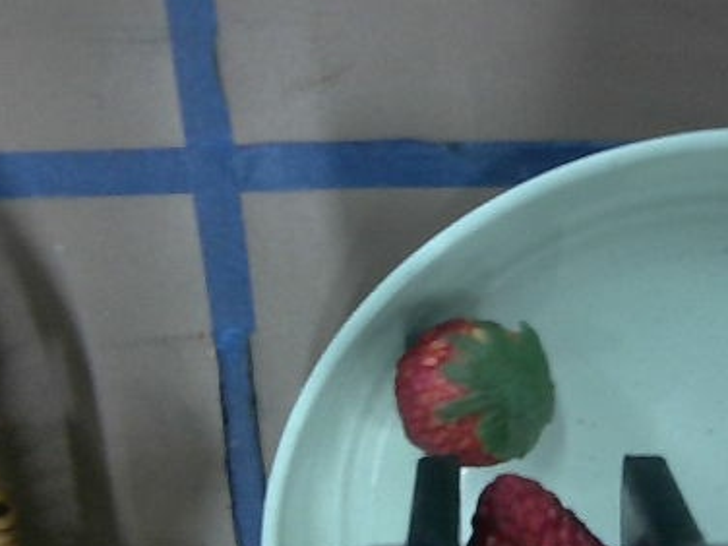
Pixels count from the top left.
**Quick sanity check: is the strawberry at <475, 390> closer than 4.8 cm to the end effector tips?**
yes

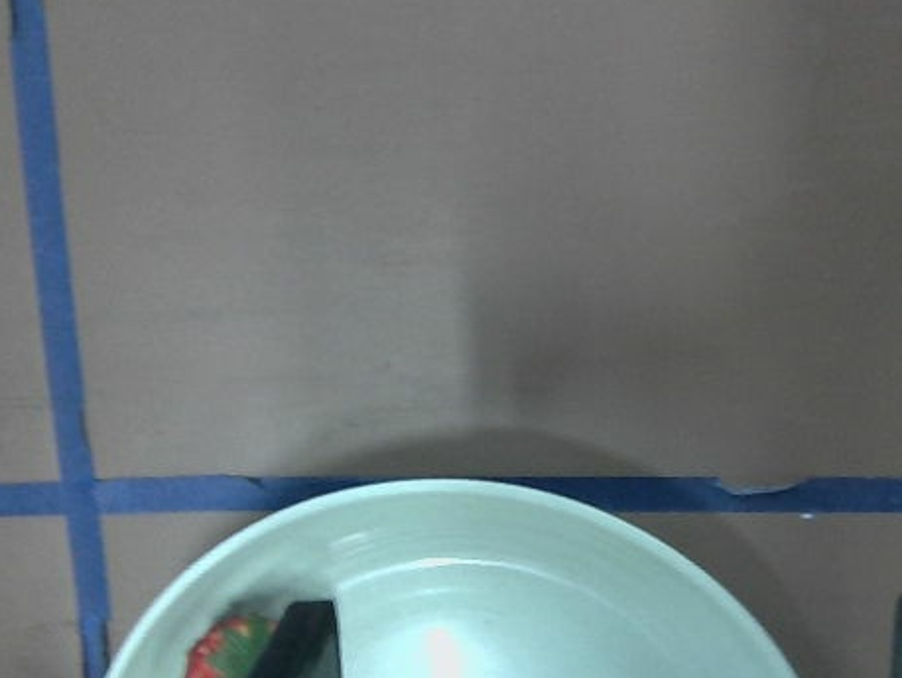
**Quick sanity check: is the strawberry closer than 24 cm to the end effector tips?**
yes

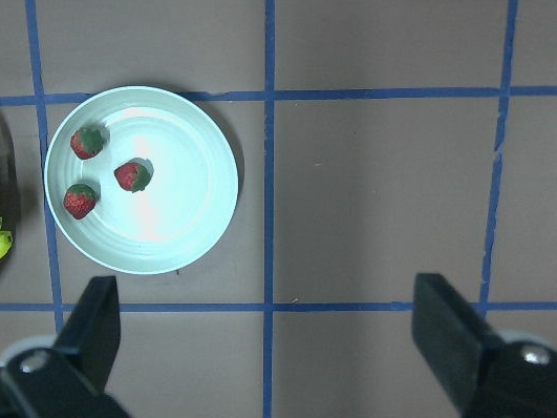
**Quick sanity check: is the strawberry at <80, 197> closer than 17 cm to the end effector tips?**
no

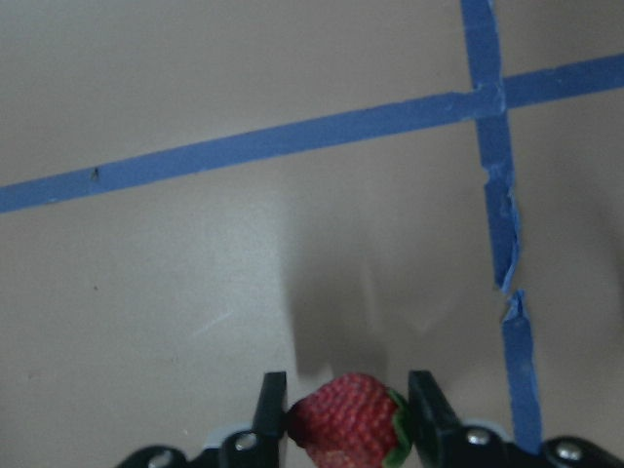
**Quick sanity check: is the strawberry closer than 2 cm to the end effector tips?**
no

